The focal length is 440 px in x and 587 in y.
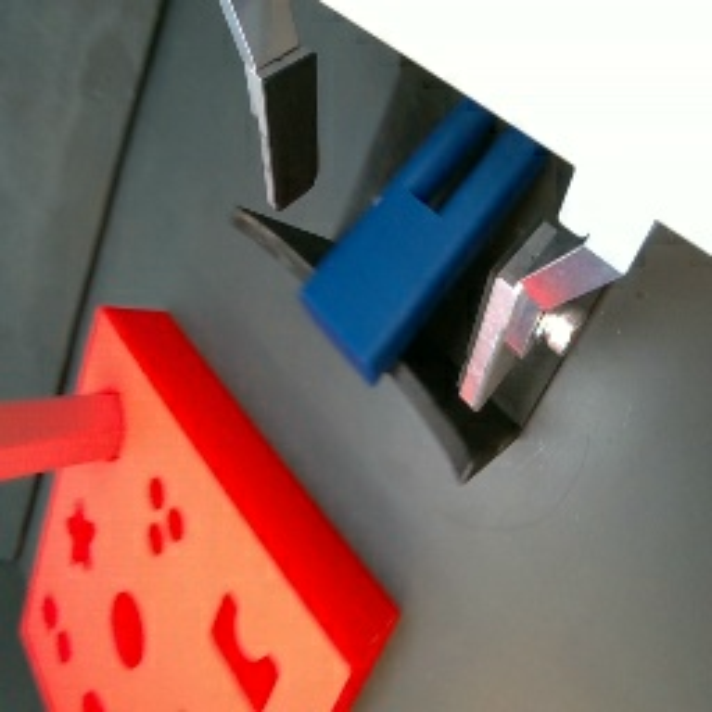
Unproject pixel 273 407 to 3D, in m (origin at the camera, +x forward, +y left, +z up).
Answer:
(0.266, 0.045, -0.022)

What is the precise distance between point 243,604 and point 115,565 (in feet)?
0.376

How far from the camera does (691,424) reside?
15.7cm

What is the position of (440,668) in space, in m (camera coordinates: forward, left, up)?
(0.210, -0.045, -0.113)

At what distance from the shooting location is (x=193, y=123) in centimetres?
30.5

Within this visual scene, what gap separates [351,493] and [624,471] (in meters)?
0.127

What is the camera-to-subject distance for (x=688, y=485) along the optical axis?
0.158m

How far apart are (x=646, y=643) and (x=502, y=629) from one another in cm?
5.4

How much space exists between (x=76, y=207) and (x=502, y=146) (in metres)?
0.336

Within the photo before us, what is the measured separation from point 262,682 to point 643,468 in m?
0.190

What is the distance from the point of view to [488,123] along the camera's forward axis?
0.180 m

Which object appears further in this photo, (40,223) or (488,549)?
(40,223)

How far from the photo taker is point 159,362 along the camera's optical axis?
0.271 metres

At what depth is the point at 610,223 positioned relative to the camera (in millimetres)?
85

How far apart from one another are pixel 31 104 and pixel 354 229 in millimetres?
303

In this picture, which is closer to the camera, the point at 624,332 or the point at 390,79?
the point at 624,332

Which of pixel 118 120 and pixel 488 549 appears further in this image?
pixel 118 120

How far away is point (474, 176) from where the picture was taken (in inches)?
6.40

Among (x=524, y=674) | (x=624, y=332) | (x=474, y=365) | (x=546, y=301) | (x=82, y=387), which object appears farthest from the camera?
(x=82, y=387)

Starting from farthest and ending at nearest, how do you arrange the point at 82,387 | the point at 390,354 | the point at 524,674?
the point at 82,387
the point at 524,674
the point at 390,354

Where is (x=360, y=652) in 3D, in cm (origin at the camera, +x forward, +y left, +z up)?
(18.9, -0.5, -9.6)

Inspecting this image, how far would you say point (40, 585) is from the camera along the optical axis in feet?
1.088

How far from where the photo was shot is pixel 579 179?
3.49 inches
